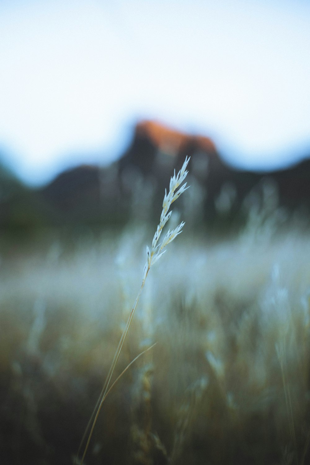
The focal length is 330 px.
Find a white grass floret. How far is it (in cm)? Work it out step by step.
Location: (166, 217)
Opposite edges: (143, 280), (186, 157)
Size in the image = sqrt((186 - 143)^2 + (280 - 157)^2) = 130 px
True size: about 9.5 cm
Distance = focal length * true size / size in the image = 330 * 9.5 / 130 = 24.1 cm
